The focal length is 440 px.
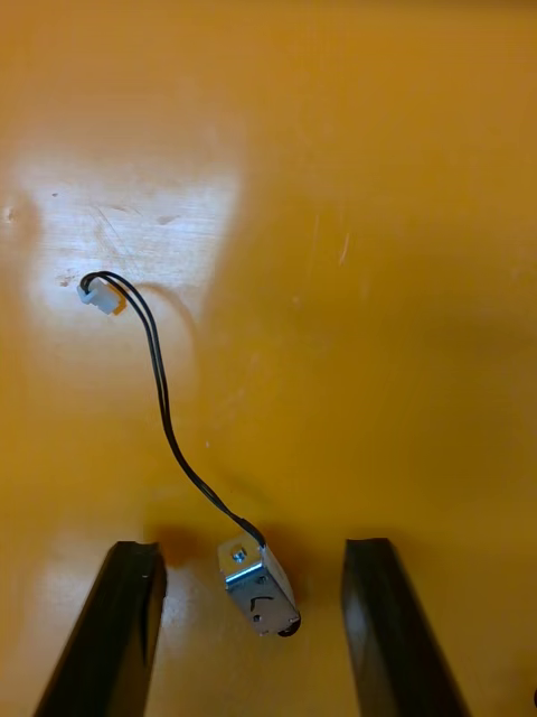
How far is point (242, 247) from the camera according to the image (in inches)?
4.03

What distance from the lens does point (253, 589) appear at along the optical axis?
0.308ft

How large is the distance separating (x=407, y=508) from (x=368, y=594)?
0.03 m

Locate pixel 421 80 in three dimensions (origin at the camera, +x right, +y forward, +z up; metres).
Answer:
(0.036, 0.095, 0.058)

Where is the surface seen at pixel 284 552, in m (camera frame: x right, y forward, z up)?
(0.007, 0.109, -0.051)

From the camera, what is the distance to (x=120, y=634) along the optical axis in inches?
2.96

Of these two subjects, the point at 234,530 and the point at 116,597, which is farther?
the point at 234,530

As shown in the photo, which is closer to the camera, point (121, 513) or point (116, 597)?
point (116, 597)

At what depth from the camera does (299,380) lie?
0.10 meters

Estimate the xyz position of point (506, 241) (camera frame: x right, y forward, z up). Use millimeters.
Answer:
(55, 97, 24)

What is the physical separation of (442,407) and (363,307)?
0.03 m

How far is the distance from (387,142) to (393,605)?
0.09 meters

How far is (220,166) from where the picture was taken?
0.331 ft

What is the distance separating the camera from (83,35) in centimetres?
10.0

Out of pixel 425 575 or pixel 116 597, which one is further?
pixel 425 575

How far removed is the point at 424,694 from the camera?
0.212 ft

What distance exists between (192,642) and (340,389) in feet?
0.25

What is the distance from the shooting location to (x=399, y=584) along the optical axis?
0.277 feet

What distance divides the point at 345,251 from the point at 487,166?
36 millimetres

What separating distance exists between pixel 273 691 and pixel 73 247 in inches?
4.90

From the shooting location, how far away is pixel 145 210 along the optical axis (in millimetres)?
103
